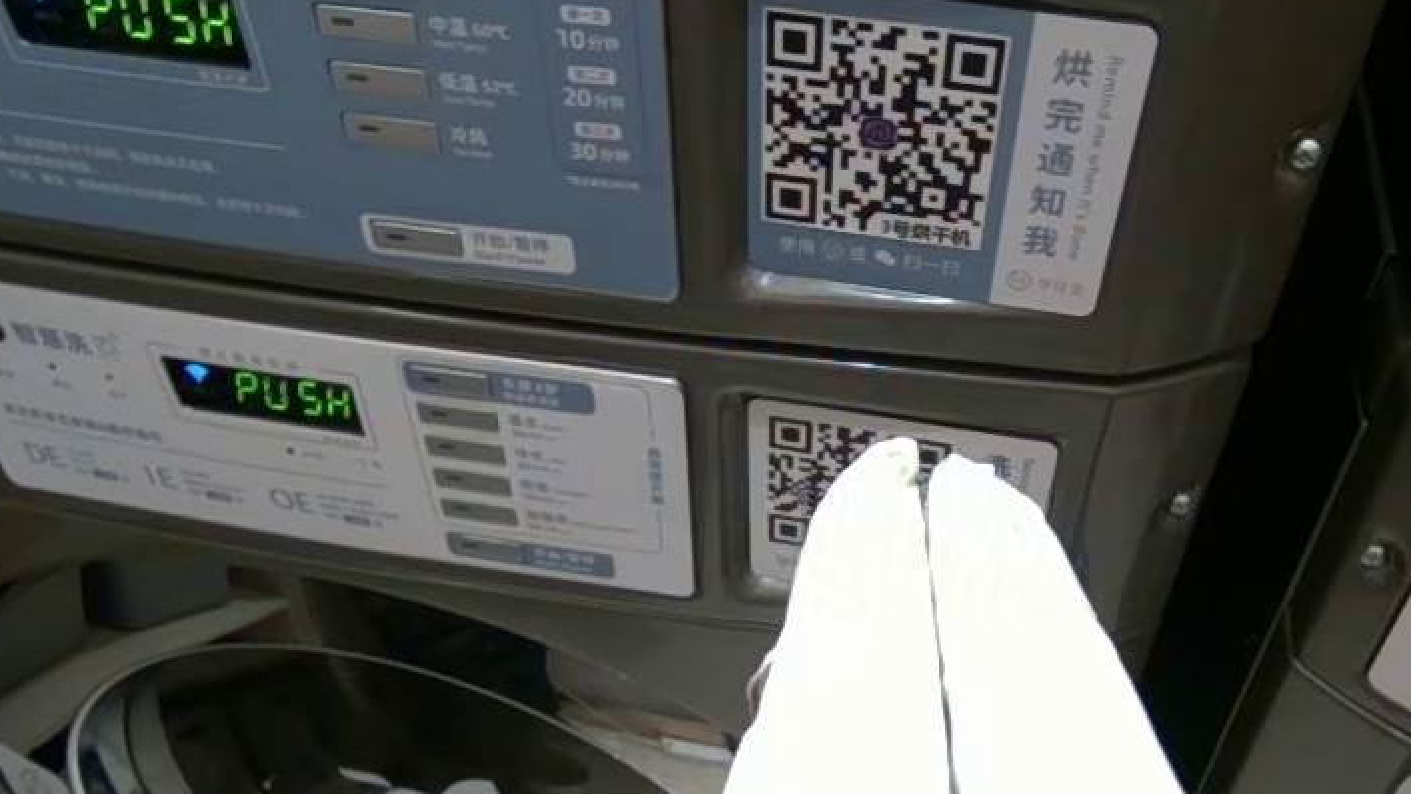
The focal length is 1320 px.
(1) Knock the display reading PUSH at (86, 7) into the QR sticker at (886, 87): which way does the QR sticker at (886, 87) go on camera, left or right?
[A] right [B] left
Solution: A
(2) In the camera image, which one lacks the other on its right side: the QR sticker at (886, 87) or the display reading PUSH at (86, 7)?
[A] the QR sticker [B] the display reading PUSH
Solution: A
